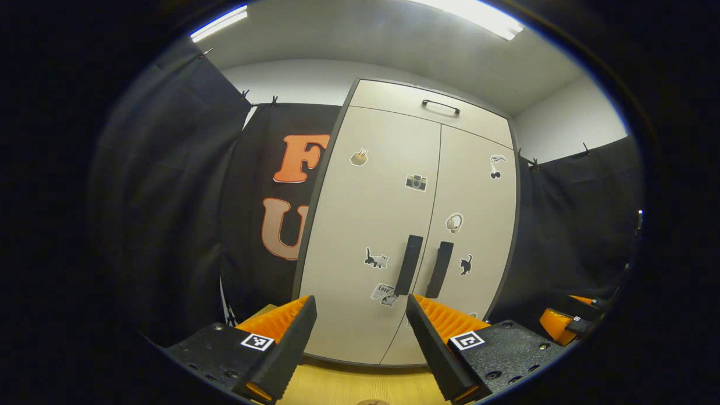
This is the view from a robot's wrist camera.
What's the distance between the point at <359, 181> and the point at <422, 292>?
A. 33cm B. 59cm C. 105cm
A. 33cm
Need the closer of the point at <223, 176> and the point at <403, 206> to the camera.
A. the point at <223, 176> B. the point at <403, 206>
B. the point at <403, 206>
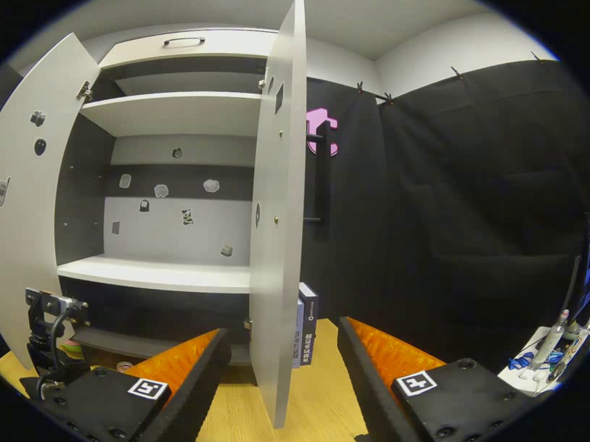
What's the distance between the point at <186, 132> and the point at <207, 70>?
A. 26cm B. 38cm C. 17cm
A. 26cm
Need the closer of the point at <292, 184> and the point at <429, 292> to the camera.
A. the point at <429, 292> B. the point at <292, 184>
B. the point at <292, 184>
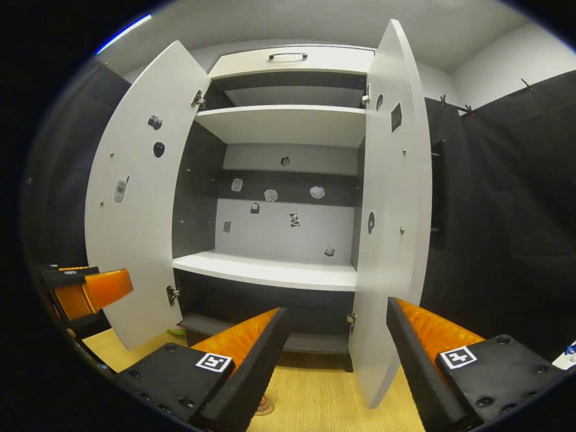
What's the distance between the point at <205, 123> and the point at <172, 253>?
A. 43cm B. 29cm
A. 43cm
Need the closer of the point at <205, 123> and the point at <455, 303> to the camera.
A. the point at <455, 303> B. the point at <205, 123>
B. the point at <205, 123>
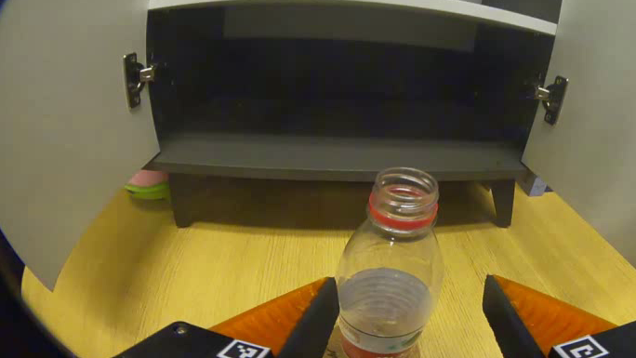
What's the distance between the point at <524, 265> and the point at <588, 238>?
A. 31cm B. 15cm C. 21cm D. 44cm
B. 15cm
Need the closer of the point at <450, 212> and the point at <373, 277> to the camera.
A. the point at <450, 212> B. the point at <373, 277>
B. the point at <373, 277>
